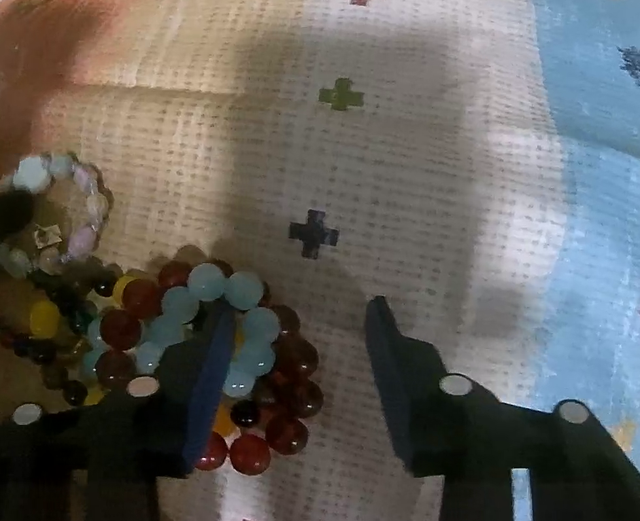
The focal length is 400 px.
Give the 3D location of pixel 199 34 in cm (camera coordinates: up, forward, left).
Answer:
(9.5, 14.5, 5.1)

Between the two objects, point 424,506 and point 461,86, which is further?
point 461,86

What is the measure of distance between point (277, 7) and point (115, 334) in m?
0.143

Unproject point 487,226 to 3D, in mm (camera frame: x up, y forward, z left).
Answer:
(10, 125, -56)

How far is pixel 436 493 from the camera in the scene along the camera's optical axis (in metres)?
0.115

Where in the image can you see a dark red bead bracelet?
(288, 396)

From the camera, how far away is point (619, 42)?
137 mm

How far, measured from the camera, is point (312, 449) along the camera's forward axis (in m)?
0.121

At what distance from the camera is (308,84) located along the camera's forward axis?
139 millimetres

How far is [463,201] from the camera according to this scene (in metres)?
0.127

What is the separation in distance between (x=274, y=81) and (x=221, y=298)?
8.2 cm

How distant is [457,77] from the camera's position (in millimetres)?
136

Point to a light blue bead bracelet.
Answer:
[236, 311]

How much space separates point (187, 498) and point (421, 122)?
158 mm

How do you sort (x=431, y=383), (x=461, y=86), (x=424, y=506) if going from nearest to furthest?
(x=431, y=383), (x=424, y=506), (x=461, y=86)

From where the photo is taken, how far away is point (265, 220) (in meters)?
0.132

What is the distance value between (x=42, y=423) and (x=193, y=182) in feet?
0.313

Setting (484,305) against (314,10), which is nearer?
(484,305)

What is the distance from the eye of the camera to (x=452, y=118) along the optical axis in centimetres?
13.3
